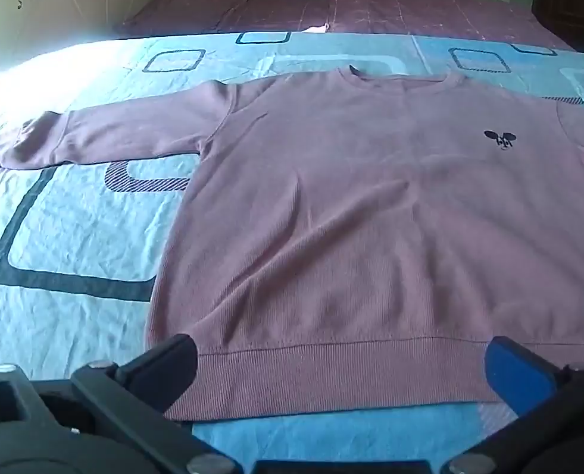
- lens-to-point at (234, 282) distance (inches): 15
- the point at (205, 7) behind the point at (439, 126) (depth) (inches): 54
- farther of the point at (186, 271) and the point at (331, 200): point at (331, 200)
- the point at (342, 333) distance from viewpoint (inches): 13
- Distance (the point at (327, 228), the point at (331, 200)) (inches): 2
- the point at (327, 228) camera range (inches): 16
